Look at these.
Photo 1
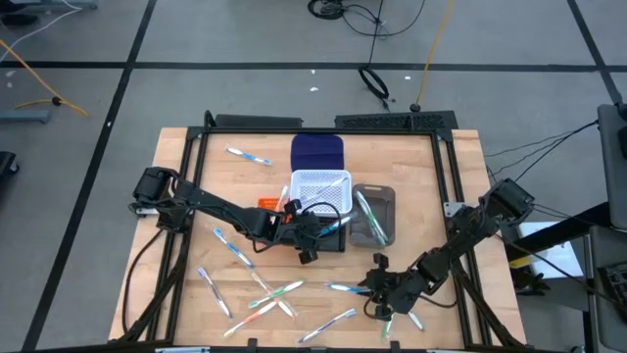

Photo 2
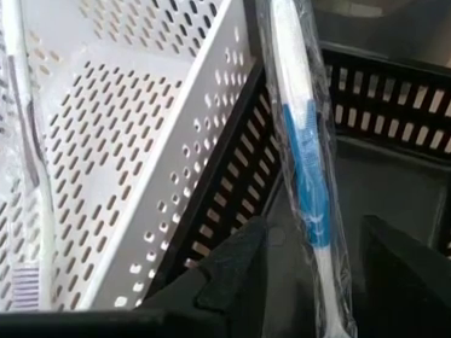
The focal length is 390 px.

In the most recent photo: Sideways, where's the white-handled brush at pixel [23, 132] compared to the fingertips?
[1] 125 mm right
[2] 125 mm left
2
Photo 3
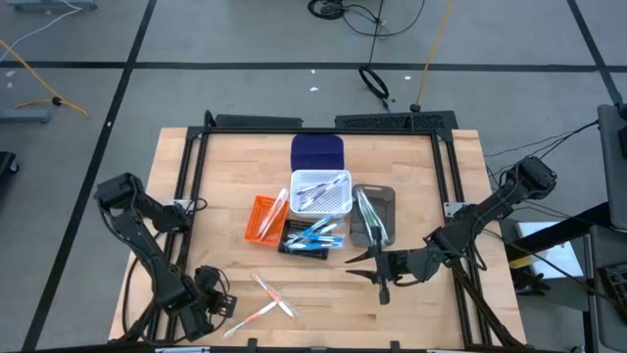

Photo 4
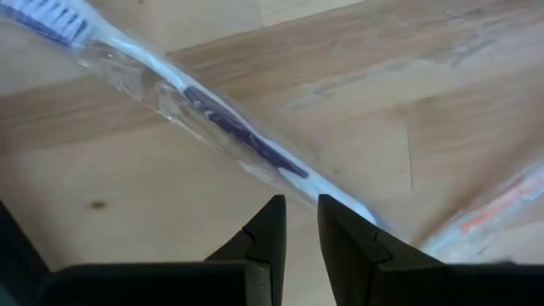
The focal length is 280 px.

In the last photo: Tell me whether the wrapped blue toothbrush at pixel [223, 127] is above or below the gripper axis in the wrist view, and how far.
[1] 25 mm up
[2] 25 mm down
1
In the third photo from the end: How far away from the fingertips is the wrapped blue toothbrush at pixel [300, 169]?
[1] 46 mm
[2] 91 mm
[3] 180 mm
1
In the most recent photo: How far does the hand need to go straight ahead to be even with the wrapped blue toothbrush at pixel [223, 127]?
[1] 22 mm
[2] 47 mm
1
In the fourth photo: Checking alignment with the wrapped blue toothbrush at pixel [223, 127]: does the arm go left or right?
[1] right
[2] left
2
